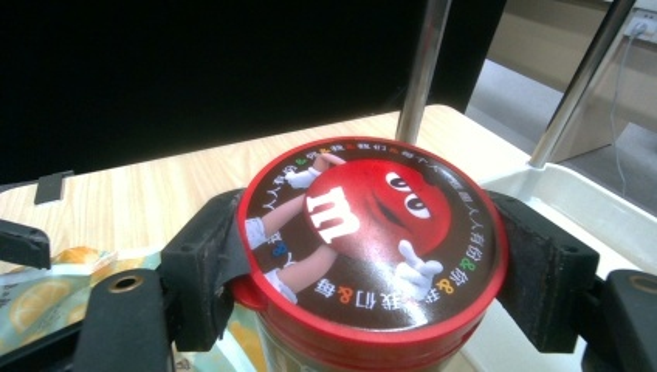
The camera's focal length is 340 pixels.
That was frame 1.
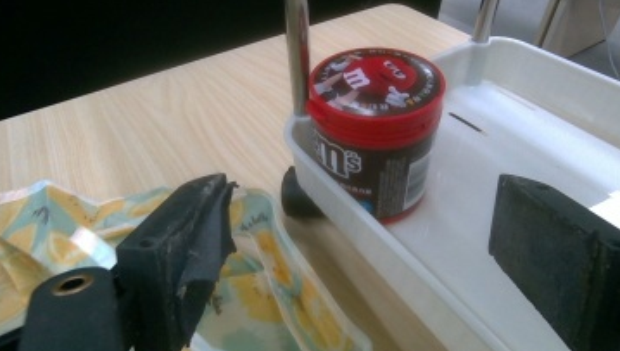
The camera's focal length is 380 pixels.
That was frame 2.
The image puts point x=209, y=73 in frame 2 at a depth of 40.7 centimeters.
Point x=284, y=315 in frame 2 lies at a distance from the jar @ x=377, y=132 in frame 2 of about 9.9 centimeters.
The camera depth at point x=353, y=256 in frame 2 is 23.8 centimeters.
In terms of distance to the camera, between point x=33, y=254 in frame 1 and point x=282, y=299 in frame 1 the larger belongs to point x=33, y=254 in frame 1.
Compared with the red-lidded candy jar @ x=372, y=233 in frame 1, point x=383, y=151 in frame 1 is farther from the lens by 2.2 centimeters.
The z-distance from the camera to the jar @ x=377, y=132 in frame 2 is 15.8 centimeters.
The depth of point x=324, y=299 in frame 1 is 6.6 centimeters.
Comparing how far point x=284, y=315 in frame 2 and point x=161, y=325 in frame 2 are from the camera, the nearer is point x=161, y=325 in frame 2.
